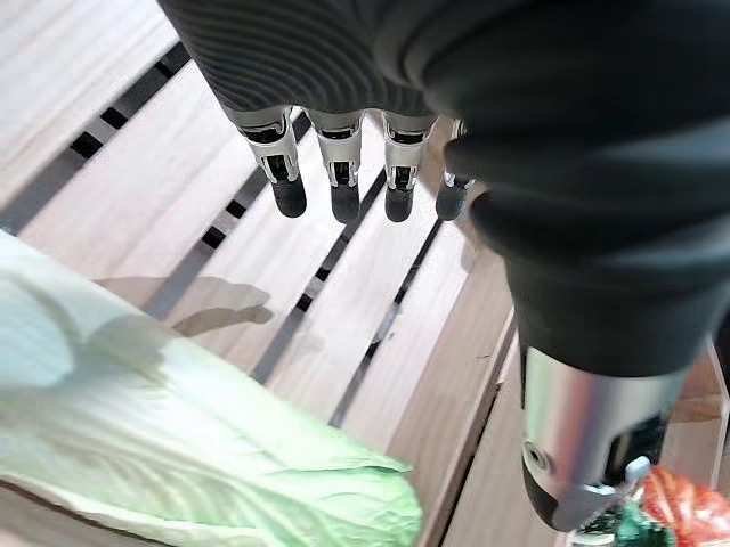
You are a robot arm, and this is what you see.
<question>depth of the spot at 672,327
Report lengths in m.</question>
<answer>That's 0.047 m.</answer>
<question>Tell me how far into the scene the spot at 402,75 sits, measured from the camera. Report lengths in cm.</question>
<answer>Depth: 6.4 cm.</answer>
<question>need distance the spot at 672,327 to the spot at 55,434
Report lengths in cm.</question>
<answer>Roughly 16.0 cm in a straight line.</answer>
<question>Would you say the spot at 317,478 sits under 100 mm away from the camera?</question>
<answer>nope</answer>
